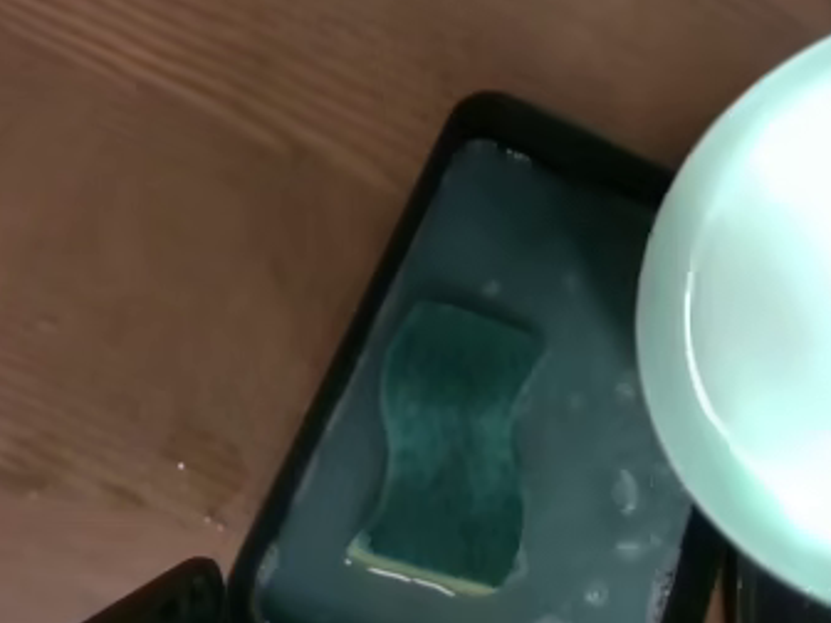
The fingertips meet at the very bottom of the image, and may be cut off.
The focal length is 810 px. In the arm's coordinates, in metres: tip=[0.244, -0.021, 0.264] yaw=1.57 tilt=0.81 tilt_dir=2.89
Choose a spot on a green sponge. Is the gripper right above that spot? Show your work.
Green sponge: at (441, 535)
Spot straight below the gripper: (372, 592)
Gap right in the image ≈ 0.026 m
Gap up in the image ≈ 0.024 m
Image right, in the arm's axes = (cos(yaw), sin(yaw)) = (cos(1.57), sin(1.57)) = (0.001, 1.000)
Image up, in the arm's axes = (-sin(yaw), cos(yaw)) = (-1.000, 0.001)
Move = gap right × image right + gap up × image up = 0.026 × (0.001, 1.000) + 0.024 × (-1.000, 0.001) = (-0.024, 0.026) m
Goal = tip + move = (0.244, -0.021) + (-0.024, 0.026) = (0.220, 0.005) m
Distance to move = √((-0.024)² + 0.026²) = 0.035 m
Lined up (within 0.02 m)? 0.035 ≥ 0.02, so no
